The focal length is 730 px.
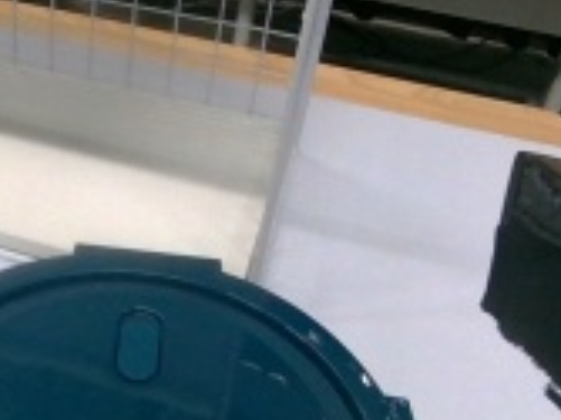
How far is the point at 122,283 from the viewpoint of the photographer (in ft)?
0.75

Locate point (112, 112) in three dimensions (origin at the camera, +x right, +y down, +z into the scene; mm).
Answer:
(-98, -57, 413)

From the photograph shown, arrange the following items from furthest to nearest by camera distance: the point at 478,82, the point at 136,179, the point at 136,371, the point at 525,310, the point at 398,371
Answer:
the point at 478,82 > the point at 136,179 > the point at 398,371 > the point at 136,371 > the point at 525,310

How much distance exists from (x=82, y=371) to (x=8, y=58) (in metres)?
0.31

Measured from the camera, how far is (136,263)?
0.770 feet

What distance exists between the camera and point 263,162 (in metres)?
0.40

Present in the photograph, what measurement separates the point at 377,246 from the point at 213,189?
86mm

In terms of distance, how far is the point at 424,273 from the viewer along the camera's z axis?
374 millimetres

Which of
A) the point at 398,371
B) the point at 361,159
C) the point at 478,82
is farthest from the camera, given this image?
the point at 478,82

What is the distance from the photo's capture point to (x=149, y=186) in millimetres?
362

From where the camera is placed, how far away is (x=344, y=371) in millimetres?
218

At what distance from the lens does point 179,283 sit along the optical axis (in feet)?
0.76

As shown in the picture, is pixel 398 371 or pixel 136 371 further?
pixel 398 371

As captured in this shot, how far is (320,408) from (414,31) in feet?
7.18

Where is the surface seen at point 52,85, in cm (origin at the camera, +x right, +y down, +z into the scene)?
(-13.9, -7.5, 42.4)

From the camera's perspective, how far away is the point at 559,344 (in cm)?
9.1

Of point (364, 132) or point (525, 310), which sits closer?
point (525, 310)

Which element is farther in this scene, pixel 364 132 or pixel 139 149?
pixel 364 132

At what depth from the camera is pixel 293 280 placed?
349 mm

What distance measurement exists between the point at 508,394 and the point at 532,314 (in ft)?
0.80

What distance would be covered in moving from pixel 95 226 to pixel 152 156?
0.07m

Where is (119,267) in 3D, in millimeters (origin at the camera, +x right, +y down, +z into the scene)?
(-52, 18, 231)

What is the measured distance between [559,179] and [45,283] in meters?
0.17
